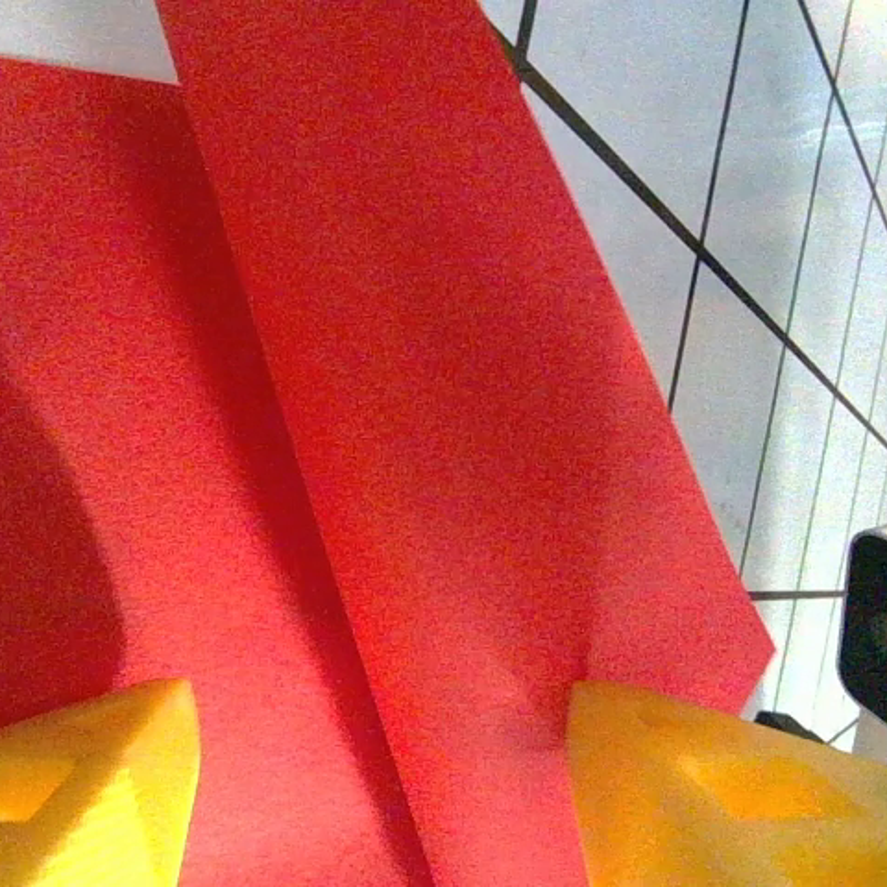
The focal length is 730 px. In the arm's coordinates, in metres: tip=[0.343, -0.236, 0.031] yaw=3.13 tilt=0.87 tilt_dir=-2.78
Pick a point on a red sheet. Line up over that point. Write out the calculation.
Red sheet: at (48, 509)
Where the gripper would land: (276, 665)
Offset right in the image ≈ -0.030 m
Offset up in the image ≈ 0.029 m
Image right, in the arm's axes = (cos(yaw), sin(yaw)) = (cos(3.13), sin(3.13)) = (-1.000, 0.012)
Image up, in the arm's axes = (-sin(yaw), cos(yaw)) = (-0.012, -1.000)
Move = offset right × image right + offset up × image up = -0.030 × (-1.000, 0.012) + 0.029 × (-0.012, -1.000) = (0.030, -0.029) m
Goal = tip + move = (0.343, -0.236) + (0.030, -0.029) = (0.373, -0.265) m
Length of the move = √(0.030² + (-0.029)²) = 0.042 m
Lined up already (within 0.02 m)? 0.042 ≥ 0.02, so no
